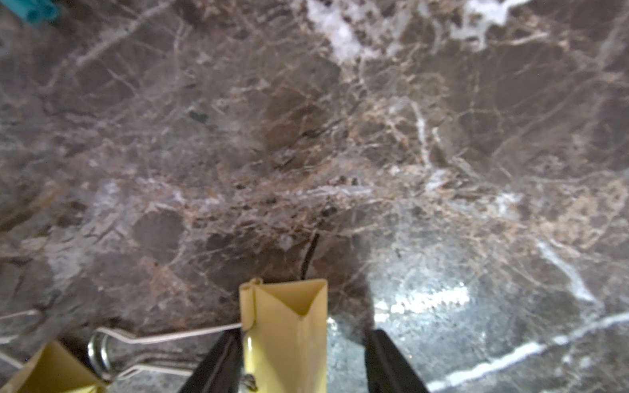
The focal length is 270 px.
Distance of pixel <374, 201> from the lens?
88 mm
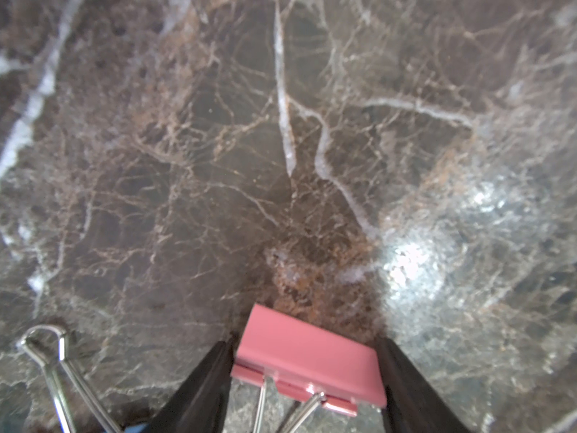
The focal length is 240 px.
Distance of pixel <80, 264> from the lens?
95 mm
